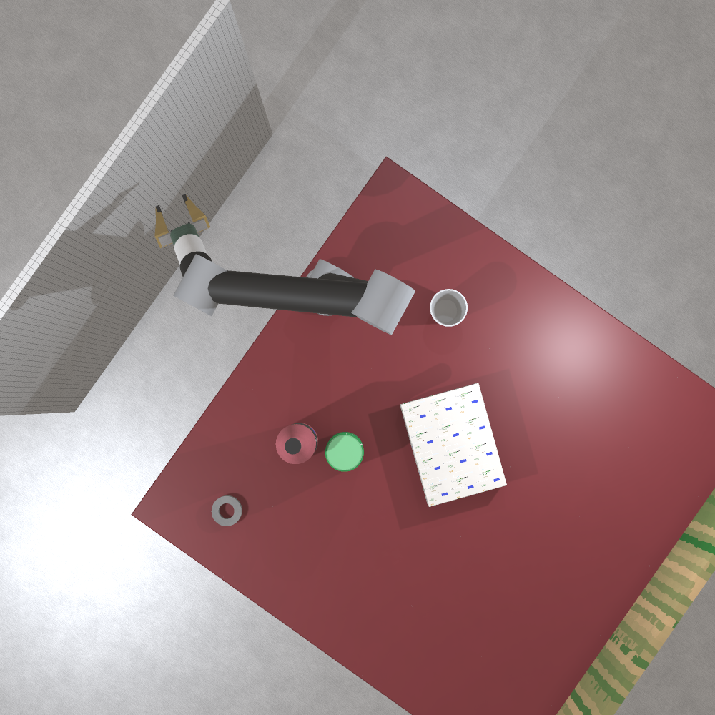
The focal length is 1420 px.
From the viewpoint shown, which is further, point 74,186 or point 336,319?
point 74,186

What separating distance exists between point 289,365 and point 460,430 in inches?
14.76

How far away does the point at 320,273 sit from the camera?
2.766m

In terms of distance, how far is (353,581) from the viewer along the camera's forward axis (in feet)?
9.467

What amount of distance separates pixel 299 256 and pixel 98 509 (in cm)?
87.0

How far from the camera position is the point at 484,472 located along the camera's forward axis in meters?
2.828

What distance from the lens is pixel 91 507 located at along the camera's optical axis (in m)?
3.808

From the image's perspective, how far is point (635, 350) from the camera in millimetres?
2899

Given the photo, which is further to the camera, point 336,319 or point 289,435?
point 336,319

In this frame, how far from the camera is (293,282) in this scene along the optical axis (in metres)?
2.429

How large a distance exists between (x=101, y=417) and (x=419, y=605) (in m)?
1.284

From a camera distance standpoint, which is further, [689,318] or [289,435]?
[689,318]

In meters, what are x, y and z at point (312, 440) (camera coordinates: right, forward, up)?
(-0.086, 2.697, -0.157)

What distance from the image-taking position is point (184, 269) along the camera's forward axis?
2532mm

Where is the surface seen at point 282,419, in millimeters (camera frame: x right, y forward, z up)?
(-153, 2895, -126)

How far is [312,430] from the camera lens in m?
2.829

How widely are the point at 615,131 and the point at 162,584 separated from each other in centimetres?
172.8

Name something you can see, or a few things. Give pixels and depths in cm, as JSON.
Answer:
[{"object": "jar", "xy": [344, 451], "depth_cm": 276.2}, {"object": "box", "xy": [453, 445], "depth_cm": 282.9}]
